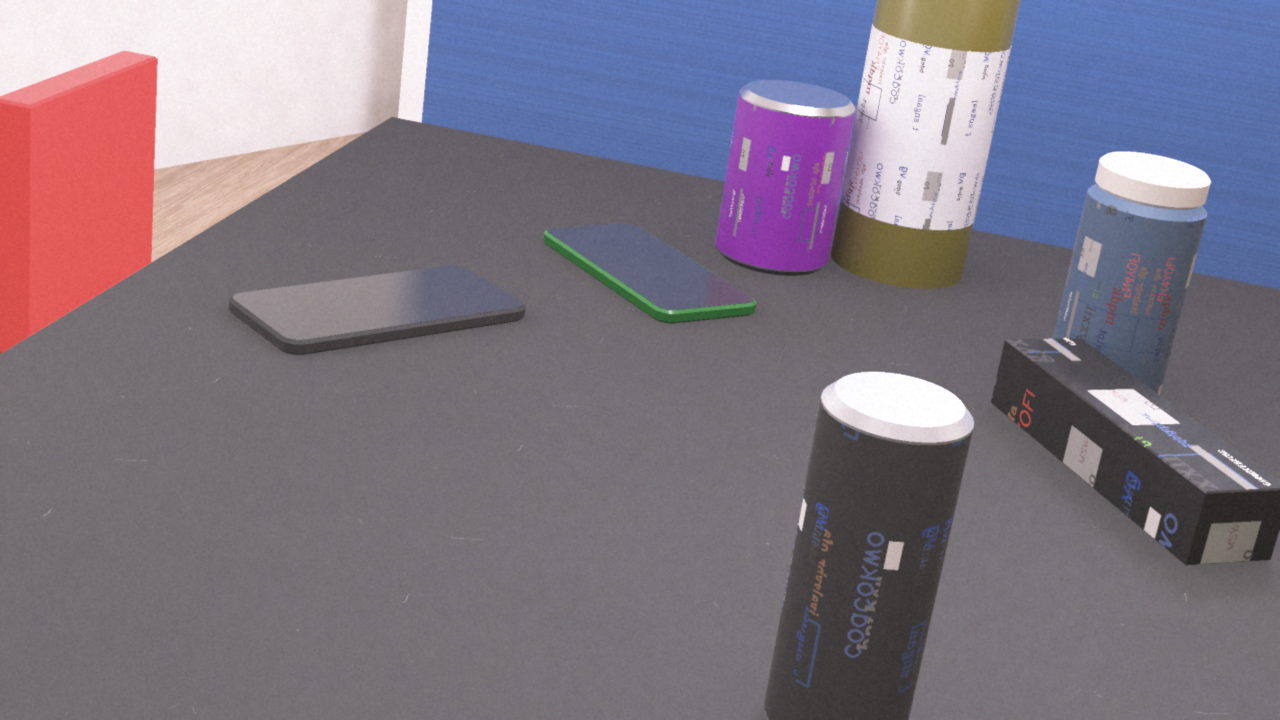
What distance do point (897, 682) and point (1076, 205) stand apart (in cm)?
81.5

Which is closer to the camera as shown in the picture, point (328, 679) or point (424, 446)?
point (328, 679)

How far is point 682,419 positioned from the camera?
2.985 feet

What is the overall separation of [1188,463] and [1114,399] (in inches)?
2.86

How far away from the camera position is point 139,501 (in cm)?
75.6

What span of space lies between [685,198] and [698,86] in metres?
0.176

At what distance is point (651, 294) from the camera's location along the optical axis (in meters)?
1.051

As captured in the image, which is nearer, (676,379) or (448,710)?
(448,710)

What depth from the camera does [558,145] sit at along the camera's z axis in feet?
4.776

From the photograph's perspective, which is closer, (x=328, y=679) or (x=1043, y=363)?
(x=328, y=679)

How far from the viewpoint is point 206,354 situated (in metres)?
0.906

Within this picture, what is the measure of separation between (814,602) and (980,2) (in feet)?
1.858

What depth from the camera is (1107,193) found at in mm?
971

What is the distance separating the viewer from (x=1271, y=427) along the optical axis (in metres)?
1.008

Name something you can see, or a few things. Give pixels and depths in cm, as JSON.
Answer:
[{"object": "box", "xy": [1140, 451], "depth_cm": 86.1}, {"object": "jar", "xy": [1134, 261], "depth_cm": 96.4}]

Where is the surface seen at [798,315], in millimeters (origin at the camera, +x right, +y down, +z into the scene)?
(95, -27, 1075)

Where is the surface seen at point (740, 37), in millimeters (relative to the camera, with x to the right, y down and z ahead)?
(78, -250, 1391)

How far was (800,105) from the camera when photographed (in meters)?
1.100
